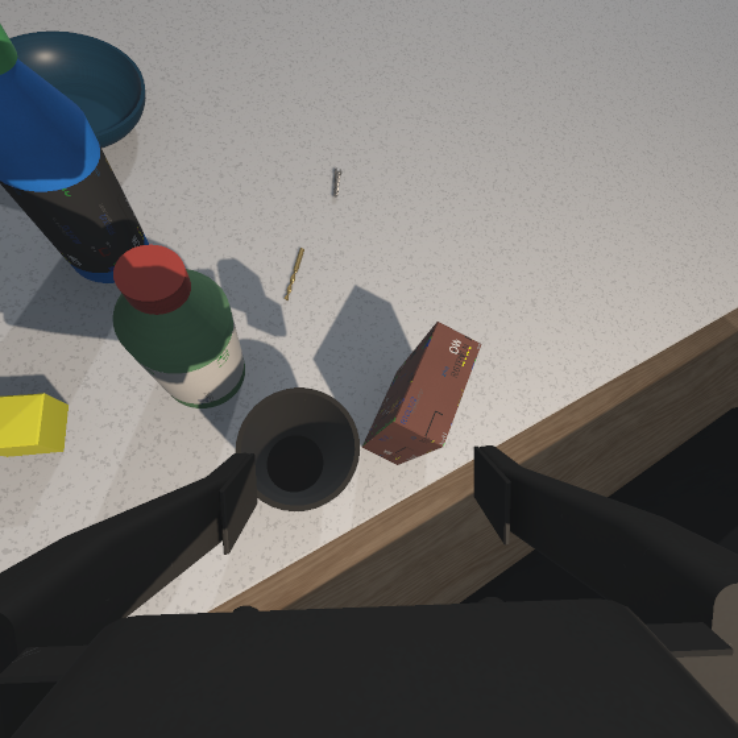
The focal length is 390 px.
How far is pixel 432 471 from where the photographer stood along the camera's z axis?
1.043 ft

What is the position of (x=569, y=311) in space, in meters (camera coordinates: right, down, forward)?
(0.205, -0.058, 0.402)

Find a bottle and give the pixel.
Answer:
[177,327]

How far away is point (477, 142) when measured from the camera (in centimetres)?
45.8

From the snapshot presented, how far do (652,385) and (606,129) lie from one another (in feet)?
3.473

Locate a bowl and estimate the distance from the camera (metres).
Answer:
(88,78), 0.368 metres

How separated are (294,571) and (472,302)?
2.602 ft

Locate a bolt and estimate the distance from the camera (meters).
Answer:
(336, 181), 0.389 meters

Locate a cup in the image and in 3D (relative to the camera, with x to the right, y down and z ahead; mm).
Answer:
(299, 448), at (-52, 60, 299)

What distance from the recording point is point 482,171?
44.4 cm

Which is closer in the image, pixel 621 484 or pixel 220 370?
pixel 220 370

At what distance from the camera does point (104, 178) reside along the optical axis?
248 millimetres

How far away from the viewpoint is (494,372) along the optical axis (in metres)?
0.360

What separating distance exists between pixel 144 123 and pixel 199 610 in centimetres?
42.0

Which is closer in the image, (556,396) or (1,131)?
(1,131)

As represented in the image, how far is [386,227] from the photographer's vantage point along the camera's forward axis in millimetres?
391

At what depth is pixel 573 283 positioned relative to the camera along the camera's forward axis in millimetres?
415

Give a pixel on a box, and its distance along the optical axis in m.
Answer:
[423, 397], 0.230 m

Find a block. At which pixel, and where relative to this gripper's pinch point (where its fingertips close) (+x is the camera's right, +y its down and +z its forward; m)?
[32, 425], offset (-0.206, -0.002, 0.106)

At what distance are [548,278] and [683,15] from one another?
0.662 meters

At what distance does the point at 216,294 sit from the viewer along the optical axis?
22.0cm

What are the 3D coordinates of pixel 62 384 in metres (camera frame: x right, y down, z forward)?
(-0.221, 0.011, 0.285)

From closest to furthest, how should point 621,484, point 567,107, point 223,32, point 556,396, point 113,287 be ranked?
point 113,287, point 556,396, point 223,32, point 567,107, point 621,484
